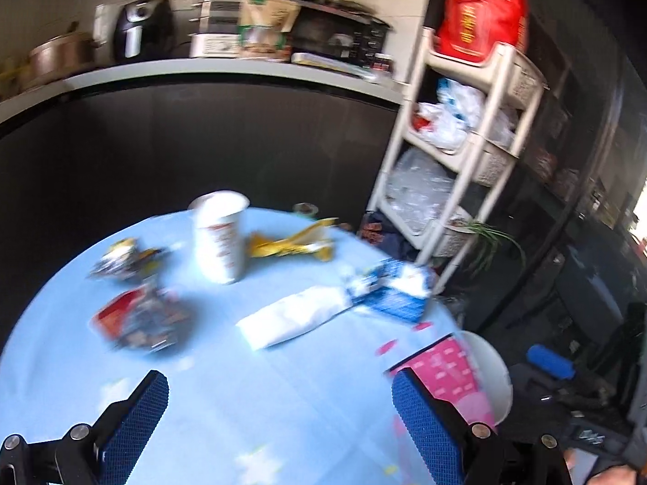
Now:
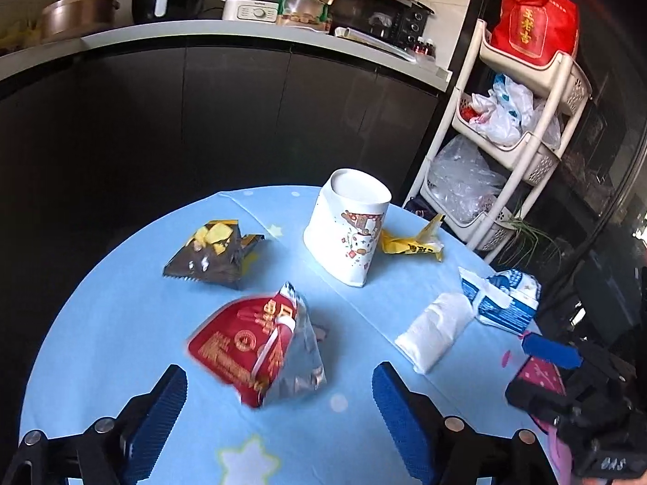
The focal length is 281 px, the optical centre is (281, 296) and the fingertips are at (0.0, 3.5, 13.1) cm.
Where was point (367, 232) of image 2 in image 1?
[220, 238]
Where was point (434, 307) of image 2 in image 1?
[288, 298]
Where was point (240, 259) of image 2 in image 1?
[136, 265]
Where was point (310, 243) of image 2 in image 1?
[197, 252]
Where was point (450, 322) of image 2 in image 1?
[307, 310]
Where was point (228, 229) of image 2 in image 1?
[127, 245]
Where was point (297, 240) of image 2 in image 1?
[191, 251]
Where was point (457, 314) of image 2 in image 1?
[321, 304]
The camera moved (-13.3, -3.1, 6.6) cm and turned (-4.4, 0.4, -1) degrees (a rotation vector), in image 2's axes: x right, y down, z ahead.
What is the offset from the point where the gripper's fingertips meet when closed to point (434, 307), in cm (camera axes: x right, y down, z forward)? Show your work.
Match in image 1: (288, 298)
Lens distortion: too large to triangulate
Depth by eye ≈ 22.8 cm
Right of the camera ≈ 13.8 cm
Down from the camera ≈ 1.0 cm
From the fingertips = (right, down, depth) - fingertips = (13.8, 1.0, 22.8) - (0.0, 3.5, 13.1) = (13.8, -2.5, 9.7) cm
Would the fingertips close on that exact spot? no
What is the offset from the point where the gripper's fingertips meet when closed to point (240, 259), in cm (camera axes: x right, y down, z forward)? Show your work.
Match in image 1: (136, 265)
Lens distortion: too large to triangulate
Depth by eye ≈ 21.3 cm
Right of the camera = (x - centre x) · depth / focal length = (240 - 281) · 21.3 / 281 = -3.1 cm
Down from the camera = (y - centre y) · depth / focal length = (259 - 296) · 21.3 / 281 = -2.8 cm
From the fingertips = (right, down, depth) - fingertips = (-3.1, -2.8, 21.3) - (0.0, 3.5, 13.1) = (-3.1, -6.3, 8.2) cm
Would the fingertips close on that exact spot? no
